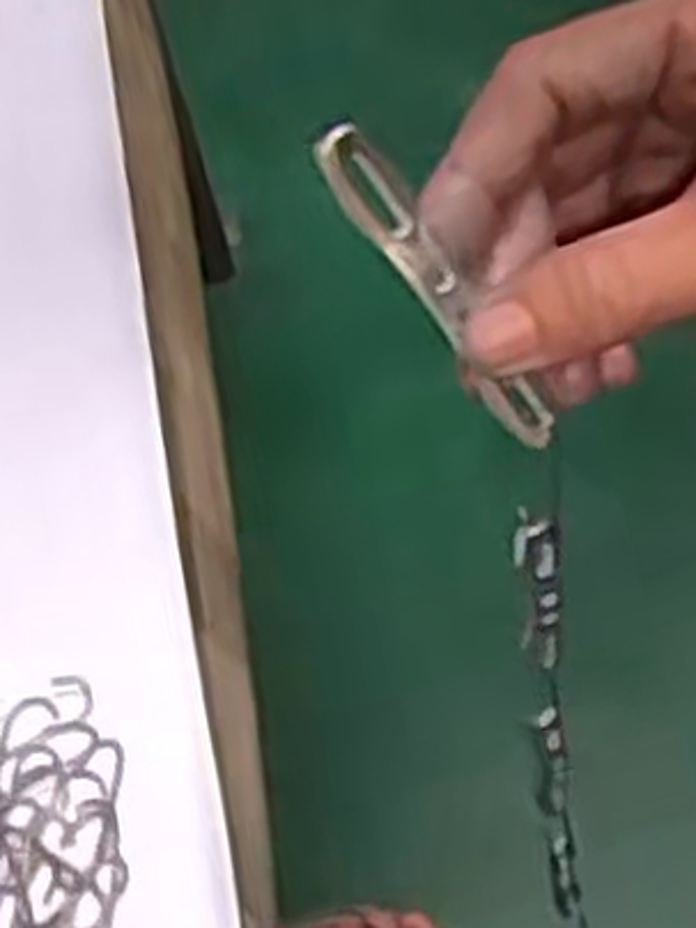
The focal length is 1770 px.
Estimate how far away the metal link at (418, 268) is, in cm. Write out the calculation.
Endpoints: (326, 131), (551, 441)
True size ≈ 6.6 cm
Apparent size = √((551 − 326)² + (441 − 131)²) = 383 px
Depth = focal length × true size / apparent size = 1770 × 6.6 / 383 = 30.5 cm
